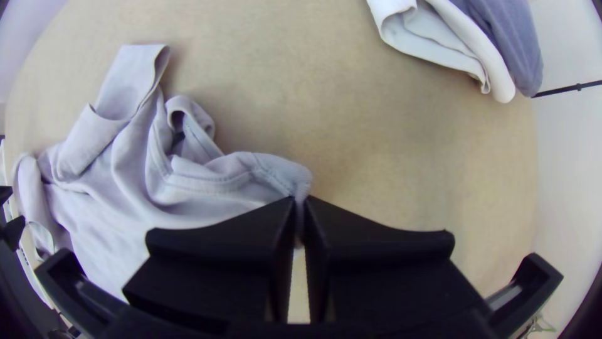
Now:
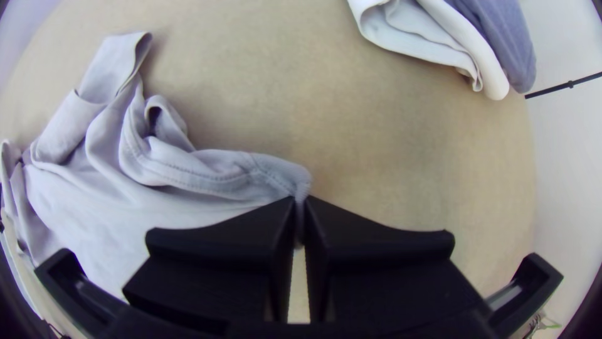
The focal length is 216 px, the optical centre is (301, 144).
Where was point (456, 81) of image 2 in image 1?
[467, 83]
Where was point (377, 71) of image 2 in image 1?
[394, 73]
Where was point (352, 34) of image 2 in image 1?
[372, 38]
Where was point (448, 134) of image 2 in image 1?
[456, 133]
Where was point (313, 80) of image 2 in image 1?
[337, 80]
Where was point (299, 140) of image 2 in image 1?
[324, 134]
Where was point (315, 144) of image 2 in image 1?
[337, 139]
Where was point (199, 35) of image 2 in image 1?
[228, 33]
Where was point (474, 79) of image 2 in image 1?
[482, 83]
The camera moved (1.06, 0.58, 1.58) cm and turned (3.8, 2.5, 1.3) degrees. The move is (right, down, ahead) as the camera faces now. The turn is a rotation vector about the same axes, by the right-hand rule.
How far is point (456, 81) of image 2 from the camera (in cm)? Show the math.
In image 1: (467, 83)
Lens distortion: too large to triangulate
Estimated depth ≈ 15.8 cm
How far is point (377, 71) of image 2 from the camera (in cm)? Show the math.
In image 1: (394, 73)
Lens distortion: too large to triangulate
Estimated depth ≈ 14.8 cm
